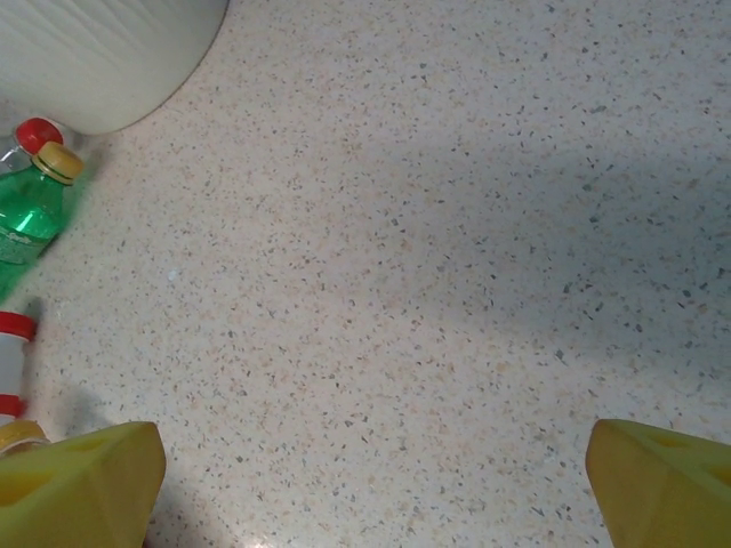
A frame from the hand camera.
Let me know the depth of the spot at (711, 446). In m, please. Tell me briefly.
The camera is separated from the spot at (711, 446) by 0.075m.
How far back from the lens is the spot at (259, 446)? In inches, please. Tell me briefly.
From where the picture was taken, the spot at (259, 446) is about 9.9in away.
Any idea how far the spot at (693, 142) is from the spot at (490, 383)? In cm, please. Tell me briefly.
The distance of the spot at (693, 142) from the spot at (490, 383) is about 14.8cm.
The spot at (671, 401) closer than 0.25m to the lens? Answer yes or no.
yes
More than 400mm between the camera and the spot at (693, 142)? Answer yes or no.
no
